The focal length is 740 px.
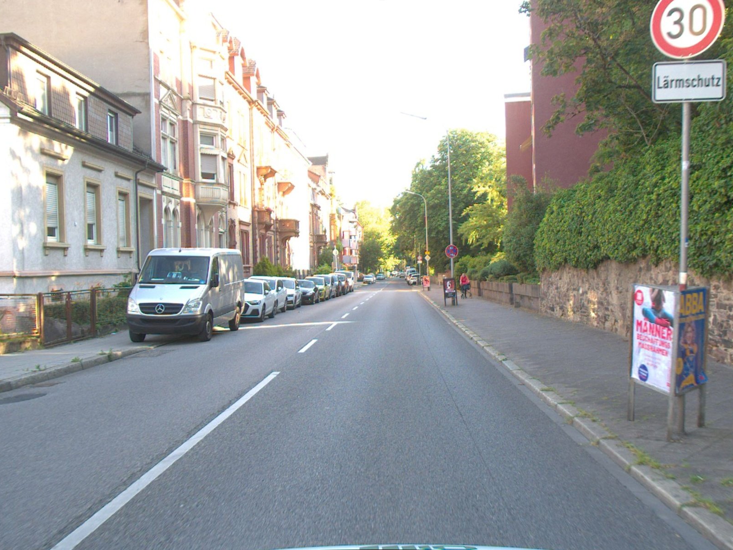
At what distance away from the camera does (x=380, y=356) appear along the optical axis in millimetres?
13951

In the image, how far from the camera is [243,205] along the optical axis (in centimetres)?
4933

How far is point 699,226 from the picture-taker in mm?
10573

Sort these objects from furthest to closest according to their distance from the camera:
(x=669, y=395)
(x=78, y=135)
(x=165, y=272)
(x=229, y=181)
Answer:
(x=229, y=181) > (x=78, y=135) > (x=165, y=272) > (x=669, y=395)

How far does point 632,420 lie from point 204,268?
1491cm

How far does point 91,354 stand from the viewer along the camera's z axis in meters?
15.6

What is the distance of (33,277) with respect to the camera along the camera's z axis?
2088 cm

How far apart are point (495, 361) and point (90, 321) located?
1225 cm

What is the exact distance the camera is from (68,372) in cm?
1308

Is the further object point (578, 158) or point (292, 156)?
point (292, 156)

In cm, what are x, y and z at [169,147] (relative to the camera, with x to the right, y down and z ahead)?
(-900, -554, 3391)

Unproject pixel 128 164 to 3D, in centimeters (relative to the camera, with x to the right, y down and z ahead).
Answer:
(-911, -401, 2840)

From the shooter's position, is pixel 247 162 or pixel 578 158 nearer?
pixel 578 158

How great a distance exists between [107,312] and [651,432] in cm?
1795

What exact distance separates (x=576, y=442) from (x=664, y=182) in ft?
21.1

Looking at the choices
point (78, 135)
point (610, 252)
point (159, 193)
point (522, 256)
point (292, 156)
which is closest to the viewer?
point (610, 252)

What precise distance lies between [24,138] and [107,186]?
574cm

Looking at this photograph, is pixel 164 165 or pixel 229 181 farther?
pixel 229 181

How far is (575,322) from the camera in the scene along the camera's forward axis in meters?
18.8

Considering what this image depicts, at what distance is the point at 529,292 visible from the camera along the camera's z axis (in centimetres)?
2701

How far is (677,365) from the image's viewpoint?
10.6 metres

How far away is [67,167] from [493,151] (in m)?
58.6

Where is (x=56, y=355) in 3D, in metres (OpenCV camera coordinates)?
(-6.44, 1.60, 15.50)
